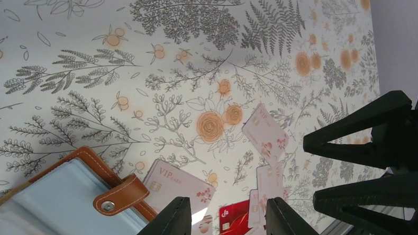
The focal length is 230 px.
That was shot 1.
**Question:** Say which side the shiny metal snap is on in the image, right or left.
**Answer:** Left.

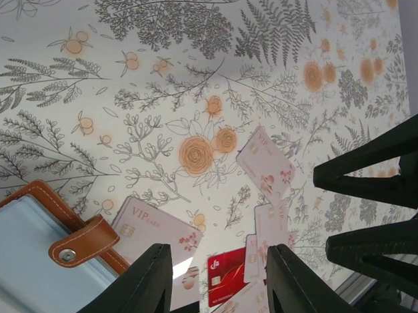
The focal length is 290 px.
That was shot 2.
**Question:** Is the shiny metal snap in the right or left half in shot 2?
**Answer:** Left.

